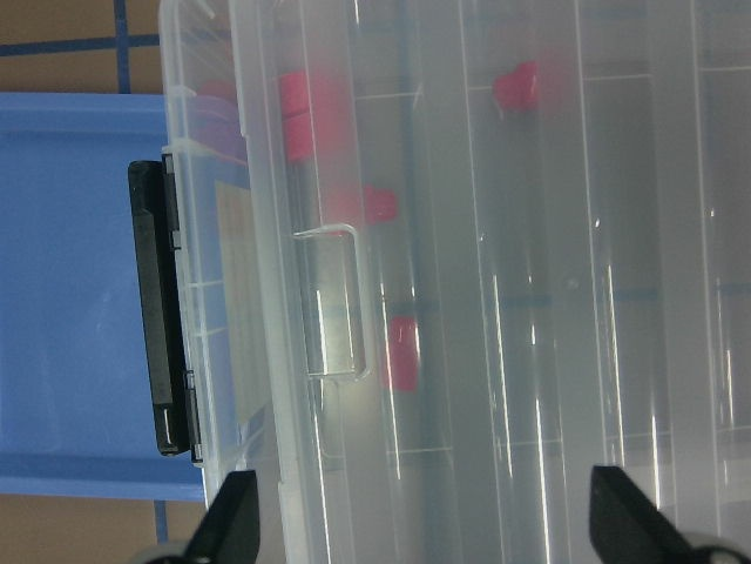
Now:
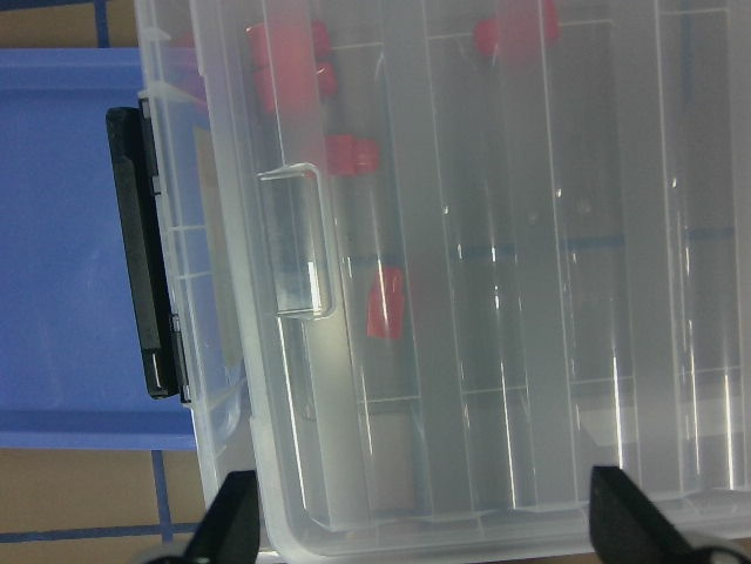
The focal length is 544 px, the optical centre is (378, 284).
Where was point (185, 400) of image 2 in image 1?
[197, 459]
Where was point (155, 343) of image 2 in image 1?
[167, 399]
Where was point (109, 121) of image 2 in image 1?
[131, 173]
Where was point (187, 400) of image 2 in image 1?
[198, 459]
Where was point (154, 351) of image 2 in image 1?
[165, 407]
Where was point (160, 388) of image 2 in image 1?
[170, 444]
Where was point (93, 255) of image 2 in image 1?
[104, 298]
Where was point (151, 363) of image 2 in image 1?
[163, 419]
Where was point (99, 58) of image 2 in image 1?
[119, 103]
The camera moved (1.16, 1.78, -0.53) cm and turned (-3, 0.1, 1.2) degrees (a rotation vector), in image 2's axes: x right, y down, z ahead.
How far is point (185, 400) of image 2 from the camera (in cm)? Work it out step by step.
Match in image 1: (197, 459)
Lens distortion: small
Without the rotation = (197, 459) rotated by (3, -0.1, -1.2) degrees = (202, 432)
Parallax in y = 432 − 400 = 32 px
Pixels from centre = 432 − 284 = 148 px
Depth = (focal length × move down − pixels from centre × move ahead) ÷ parallax = (544 × 1.78 − 148 × (-0.53)) ÷ 32 = (968.32 − (-78.44)) ÷ 32 = 1046.76 ÷ 32 = 32.7 cm
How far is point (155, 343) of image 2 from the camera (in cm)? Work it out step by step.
Match in image 1: (167, 399)
Lens distortion: small
Without the rotation = (167, 399) rotated by (3, -0.1, -1.2) degrees = (170, 374)
Parallax in y = 374 − 343 = 31 px
Pixels from centre = 374 − 284 = 90 px
Depth = (focal length × move down − pixels from centre × move ahead) ÷ parallax = (544 × 1.78 − 90 × (-0.53)) ÷ 31 = (968.32 − (-47.7)) ÷ 31 = 1016.02 ÷ 31 = 32.8 cm
